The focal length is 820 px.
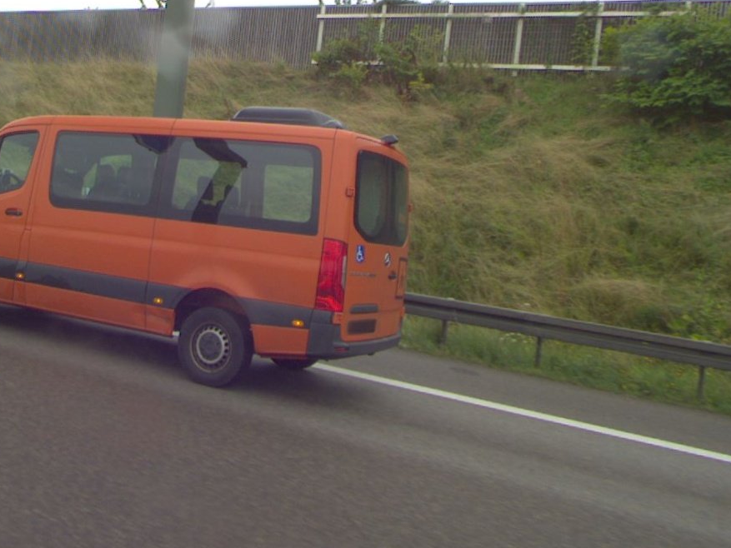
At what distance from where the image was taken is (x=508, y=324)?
12239mm

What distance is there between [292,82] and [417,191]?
19.3 meters

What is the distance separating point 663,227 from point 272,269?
38.3 feet

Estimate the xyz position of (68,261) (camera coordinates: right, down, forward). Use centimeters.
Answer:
(-294, -10, 782)

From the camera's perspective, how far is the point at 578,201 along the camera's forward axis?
58.7 feet

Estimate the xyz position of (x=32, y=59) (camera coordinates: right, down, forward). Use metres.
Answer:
(-13.14, -8.18, 30.52)

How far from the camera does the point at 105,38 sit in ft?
97.1

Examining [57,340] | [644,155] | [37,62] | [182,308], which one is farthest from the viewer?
[37,62]

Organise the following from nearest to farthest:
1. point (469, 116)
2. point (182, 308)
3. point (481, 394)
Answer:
point (182, 308) → point (481, 394) → point (469, 116)

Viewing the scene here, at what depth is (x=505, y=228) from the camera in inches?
676

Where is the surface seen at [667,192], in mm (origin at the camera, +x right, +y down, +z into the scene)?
(5878, -1609, 17854)

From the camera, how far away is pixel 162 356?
8338 millimetres

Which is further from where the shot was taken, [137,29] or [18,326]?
[137,29]

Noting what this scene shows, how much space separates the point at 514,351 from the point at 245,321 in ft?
21.1

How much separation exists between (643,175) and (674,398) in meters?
8.03

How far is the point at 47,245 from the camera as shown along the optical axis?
7.92 metres

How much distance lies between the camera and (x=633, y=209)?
56.9 ft

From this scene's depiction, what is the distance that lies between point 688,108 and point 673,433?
12.8 meters

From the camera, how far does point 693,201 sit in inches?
692

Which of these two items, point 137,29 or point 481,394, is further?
point 137,29

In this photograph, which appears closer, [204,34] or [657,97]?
[657,97]

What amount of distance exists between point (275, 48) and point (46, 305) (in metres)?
20.7

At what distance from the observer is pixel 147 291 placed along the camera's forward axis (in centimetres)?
745
